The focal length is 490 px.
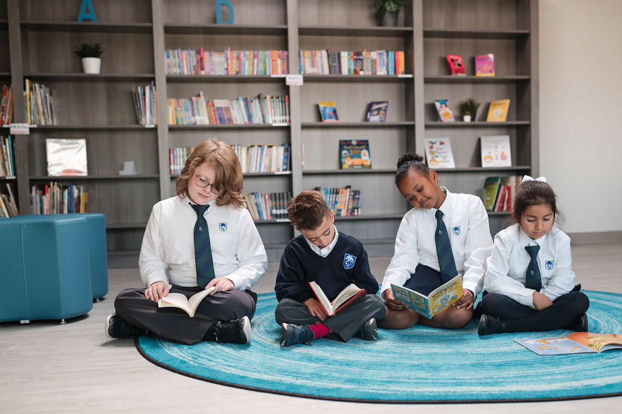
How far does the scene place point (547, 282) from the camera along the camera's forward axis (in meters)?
2.04

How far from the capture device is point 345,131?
448cm

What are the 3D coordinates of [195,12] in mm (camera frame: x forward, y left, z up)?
(4203, 980, 1655)

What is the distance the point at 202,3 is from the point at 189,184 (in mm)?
2672

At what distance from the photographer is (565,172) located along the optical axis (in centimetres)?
486

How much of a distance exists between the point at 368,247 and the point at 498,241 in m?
2.27

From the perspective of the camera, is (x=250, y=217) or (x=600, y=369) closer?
(x=600, y=369)

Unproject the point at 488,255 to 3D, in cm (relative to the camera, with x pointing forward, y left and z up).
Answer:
(218, -78, -21)

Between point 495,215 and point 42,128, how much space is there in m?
4.04

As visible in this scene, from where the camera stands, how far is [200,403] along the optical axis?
4.54ft

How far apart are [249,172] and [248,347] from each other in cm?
245

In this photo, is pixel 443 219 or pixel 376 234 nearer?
pixel 443 219

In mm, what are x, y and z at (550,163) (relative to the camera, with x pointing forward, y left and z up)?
(4828, -2344, 422)

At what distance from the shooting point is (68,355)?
1880 mm

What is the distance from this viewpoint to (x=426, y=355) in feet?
5.67

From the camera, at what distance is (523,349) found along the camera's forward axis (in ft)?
5.74

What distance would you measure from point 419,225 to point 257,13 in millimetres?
2862

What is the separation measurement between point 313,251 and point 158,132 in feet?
8.00

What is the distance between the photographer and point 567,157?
484 cm

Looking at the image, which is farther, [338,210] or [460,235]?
[338,210]

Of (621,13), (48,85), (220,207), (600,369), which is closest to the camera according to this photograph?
(600,369)

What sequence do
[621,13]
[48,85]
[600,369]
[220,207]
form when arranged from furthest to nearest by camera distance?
[621,13] → [48,85] → [220,207] → [600,369]

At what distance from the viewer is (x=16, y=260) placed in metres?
2.29
